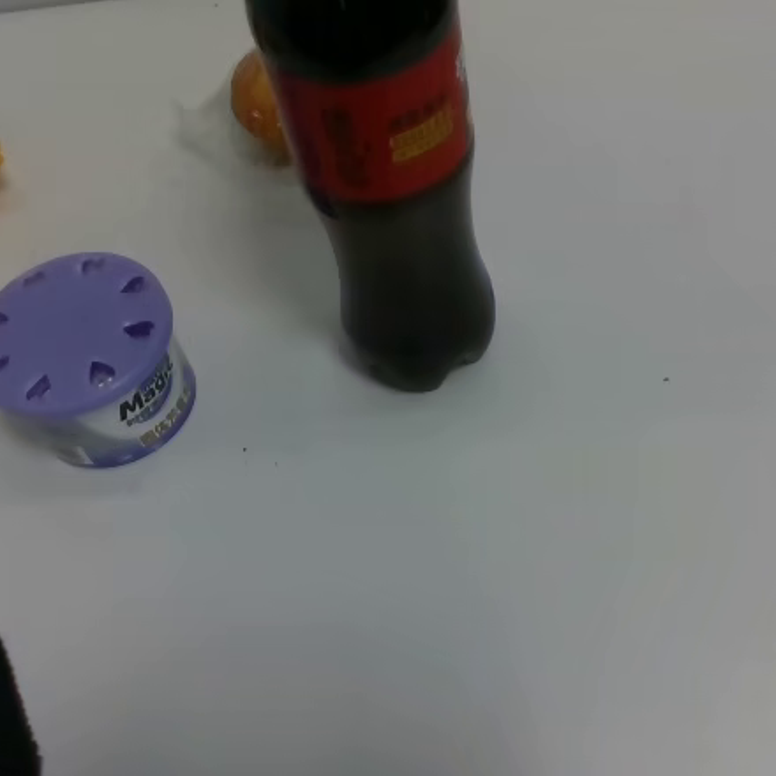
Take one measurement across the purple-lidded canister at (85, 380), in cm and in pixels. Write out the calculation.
Physical size ≈ 8.7 cm
Edge pixels: (46, 264), (114, 466)
Size in pixels = √((114 - 46)² + (466 - 264)²) = 213 px
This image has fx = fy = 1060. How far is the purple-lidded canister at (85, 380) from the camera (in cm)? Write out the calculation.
Distance from the camera = focal length · physical size / size in pixels = 1060 · 8.7 / 213 = 43.3 cm
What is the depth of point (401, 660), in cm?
38.3
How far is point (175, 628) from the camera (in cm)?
39.9
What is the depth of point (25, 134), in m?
0.573
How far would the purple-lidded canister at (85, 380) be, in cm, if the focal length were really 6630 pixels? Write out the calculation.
Distance from the camera = focal length · physical size / size in pixels = 6630 · 8.7 / 213 = 270.8 cm
